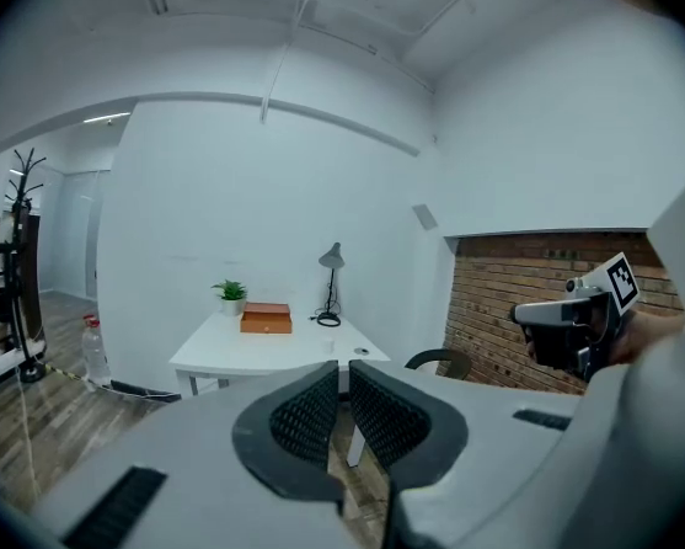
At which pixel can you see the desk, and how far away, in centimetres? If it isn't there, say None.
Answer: (260, 346), 68.9 cm
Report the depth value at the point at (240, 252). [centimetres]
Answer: 102.5
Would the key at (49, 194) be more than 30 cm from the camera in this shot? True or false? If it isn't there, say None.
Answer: None
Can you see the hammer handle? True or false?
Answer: False.
